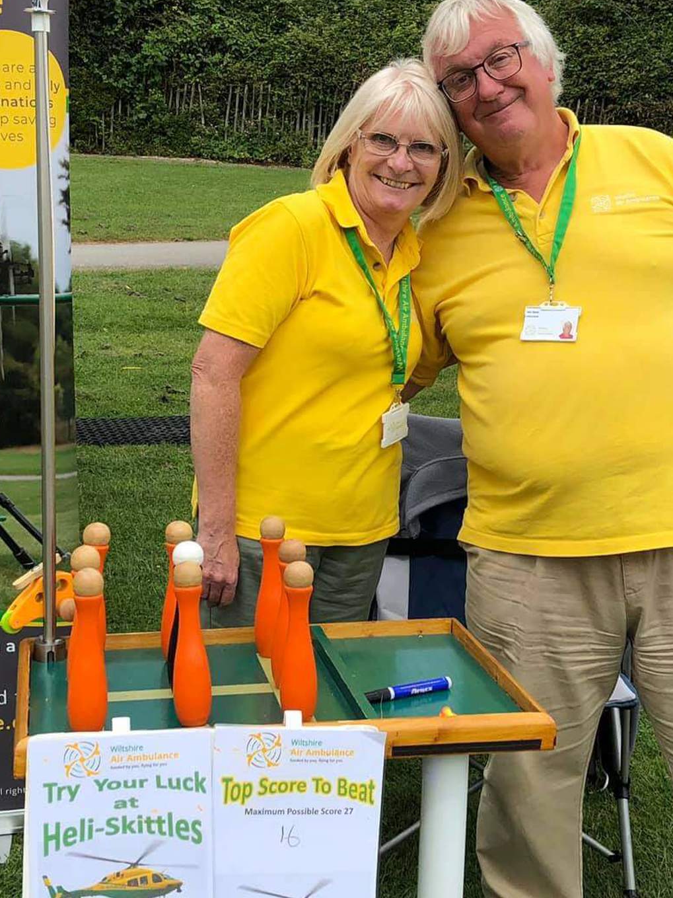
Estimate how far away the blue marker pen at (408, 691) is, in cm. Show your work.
Opposite edges: (366, 699), (452, 682)
Real size across the view ≈ 13.7 cm
Size in pixels = √((452 - 366)² + (699 - 682)²) = 88 px
Focal length ≈ 1140 px
Distance from the camera = focal length × real size / size in pixels = 1140 × 13.7 / 88 = 177.5 cm
